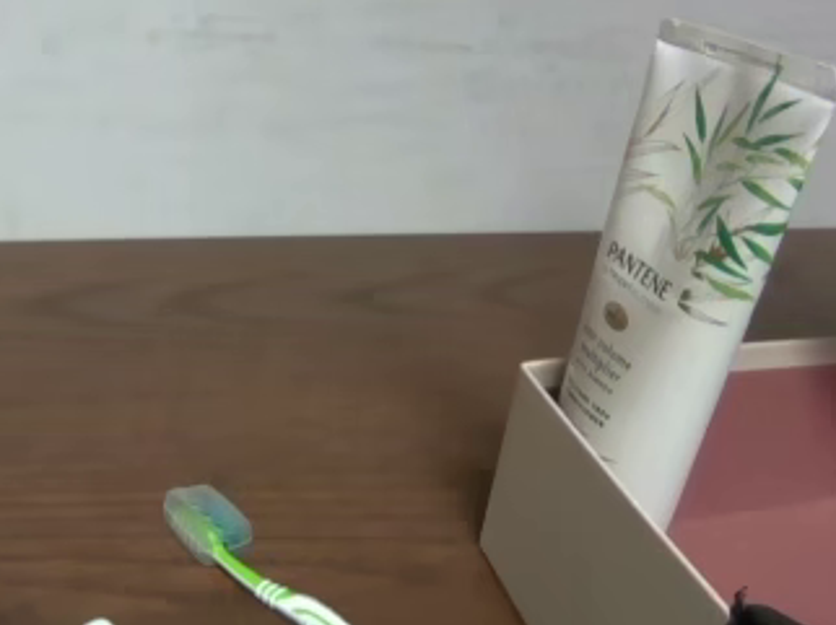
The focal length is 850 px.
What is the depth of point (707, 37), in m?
0.24
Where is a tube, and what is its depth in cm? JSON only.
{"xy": [738, 97], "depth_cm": 22.8}
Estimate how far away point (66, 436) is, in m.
0.41
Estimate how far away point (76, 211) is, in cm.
59.7
